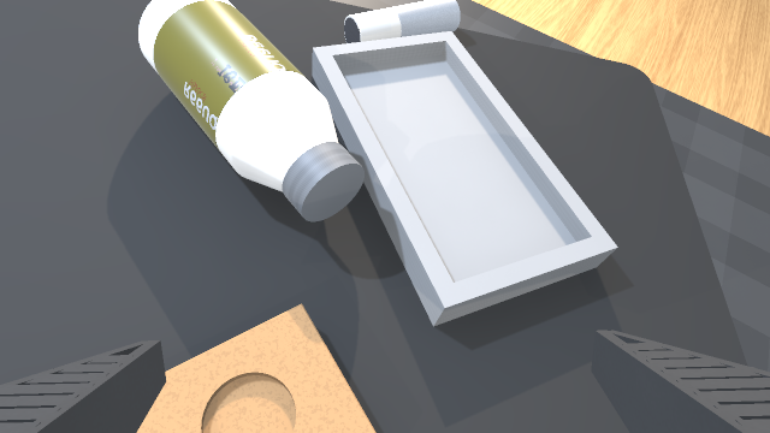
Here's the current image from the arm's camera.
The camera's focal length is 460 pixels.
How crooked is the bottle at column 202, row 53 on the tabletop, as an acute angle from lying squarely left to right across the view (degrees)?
50
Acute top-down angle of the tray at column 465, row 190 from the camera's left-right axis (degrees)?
67
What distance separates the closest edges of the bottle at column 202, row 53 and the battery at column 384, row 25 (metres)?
0.058
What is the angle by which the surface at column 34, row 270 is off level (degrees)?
0
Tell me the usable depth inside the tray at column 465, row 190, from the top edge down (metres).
0.009
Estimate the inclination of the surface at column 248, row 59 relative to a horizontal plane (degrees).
2
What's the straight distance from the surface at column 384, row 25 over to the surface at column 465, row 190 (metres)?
0.113
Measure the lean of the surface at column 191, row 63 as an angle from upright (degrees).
45
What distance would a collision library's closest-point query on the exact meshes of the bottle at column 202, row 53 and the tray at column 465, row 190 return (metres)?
0.009
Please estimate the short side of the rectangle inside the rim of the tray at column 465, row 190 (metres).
0.067
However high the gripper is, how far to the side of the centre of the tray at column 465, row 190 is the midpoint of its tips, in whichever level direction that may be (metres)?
0.125
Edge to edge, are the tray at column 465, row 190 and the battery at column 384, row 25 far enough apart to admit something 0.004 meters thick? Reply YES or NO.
YES
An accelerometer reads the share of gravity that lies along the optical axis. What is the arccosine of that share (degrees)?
36
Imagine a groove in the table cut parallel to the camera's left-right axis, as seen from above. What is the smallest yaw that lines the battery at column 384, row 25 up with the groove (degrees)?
31
